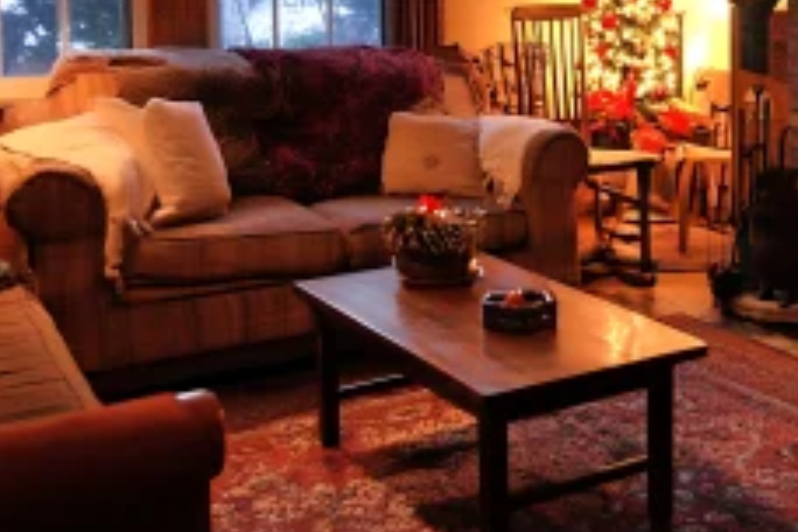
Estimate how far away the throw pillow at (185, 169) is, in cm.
381.8
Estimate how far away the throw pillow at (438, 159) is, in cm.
432.8
